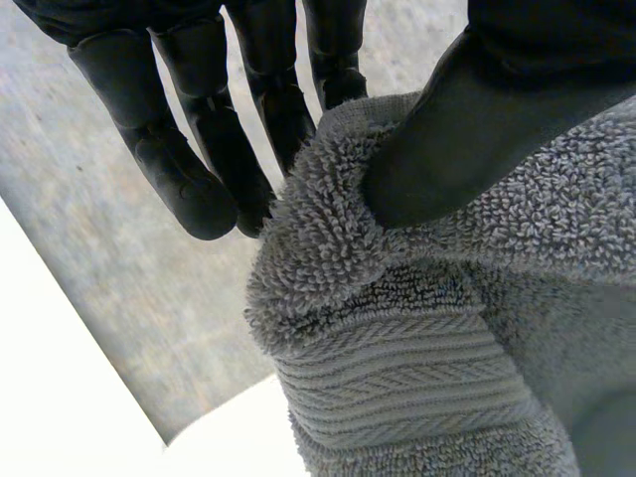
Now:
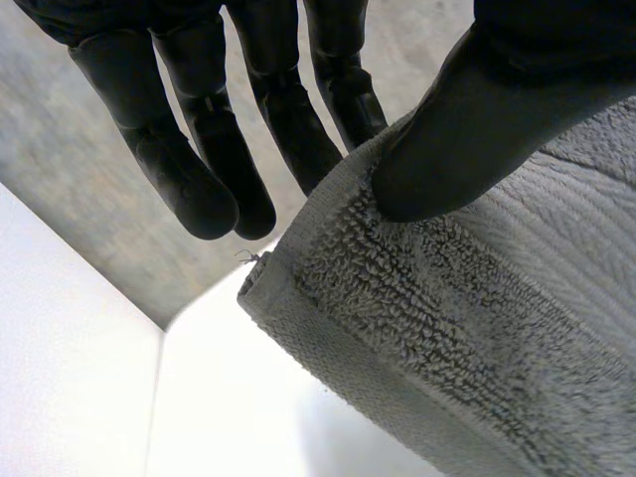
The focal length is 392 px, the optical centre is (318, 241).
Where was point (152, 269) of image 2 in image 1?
[168, 383]
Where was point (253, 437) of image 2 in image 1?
out of view
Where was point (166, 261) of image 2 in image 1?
[181, 377]
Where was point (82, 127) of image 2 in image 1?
[137, 257]
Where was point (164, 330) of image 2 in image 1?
[167, 444]
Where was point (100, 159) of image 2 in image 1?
[145, 283]
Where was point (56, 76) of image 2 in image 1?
[126, 218]
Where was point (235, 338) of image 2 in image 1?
[221, 464]
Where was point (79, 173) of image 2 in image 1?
[125, 293]
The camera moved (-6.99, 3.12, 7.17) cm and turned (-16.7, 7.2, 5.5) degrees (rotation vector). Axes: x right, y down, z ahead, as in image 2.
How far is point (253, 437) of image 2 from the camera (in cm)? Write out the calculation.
Same point in image 1: out of view, so can't triangulate
Depth by eye ≈ 33.2 cm
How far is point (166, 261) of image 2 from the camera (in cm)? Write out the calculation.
Same point in image 1: (181, 377)
Lens distortion: small
Corrected for the turn = (181, 377) rotated by (16.7, -7.2, -5.5) degrees = (142, 276)
Disparity in x = 142 - 166 = -24 px
Pixels from centre = 142 - 318 = -176 px
Depth = (focal length · move right - pixels from centre · move ahead) / disparity = (392 · (-6.99) - (-176) · 7.17) / (-24) = (-2740.08 - (-1261.92)) / (-24) = -1478.16 / (-24) = 61.6 cm
